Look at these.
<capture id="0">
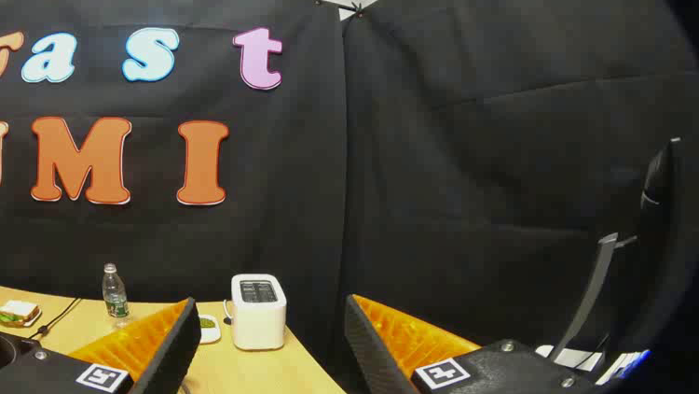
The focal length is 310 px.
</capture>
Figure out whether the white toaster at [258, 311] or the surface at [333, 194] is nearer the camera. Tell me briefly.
The white toaster at [258, 311] is closer.
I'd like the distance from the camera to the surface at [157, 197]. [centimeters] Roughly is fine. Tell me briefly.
Its depth is about 82 cm.
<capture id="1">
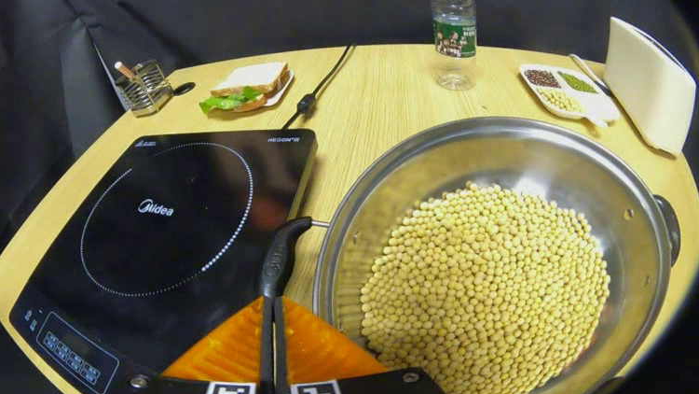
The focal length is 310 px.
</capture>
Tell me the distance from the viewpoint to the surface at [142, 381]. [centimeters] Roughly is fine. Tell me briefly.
Roughly 6 cm from the viewpoint.
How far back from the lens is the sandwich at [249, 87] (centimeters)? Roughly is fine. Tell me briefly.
Maybe 40 cm.
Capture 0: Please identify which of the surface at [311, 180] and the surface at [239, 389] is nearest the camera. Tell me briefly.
Looks like the surface at [239, 389].
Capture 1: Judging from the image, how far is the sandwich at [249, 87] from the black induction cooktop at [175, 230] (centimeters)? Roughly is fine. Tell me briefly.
Somewhere around 29 cm.
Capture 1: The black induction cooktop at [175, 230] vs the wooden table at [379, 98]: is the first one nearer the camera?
yes
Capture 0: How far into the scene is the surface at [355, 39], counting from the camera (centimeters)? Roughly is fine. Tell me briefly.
112 cm or so.
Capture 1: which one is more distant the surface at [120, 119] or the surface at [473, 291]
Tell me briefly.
Farther: the surface at [120, 119]
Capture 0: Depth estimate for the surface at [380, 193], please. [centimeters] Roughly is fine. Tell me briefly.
It's roughly 104 cm from the lens.
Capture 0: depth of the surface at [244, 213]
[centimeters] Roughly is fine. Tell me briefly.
98 cm from the camera.
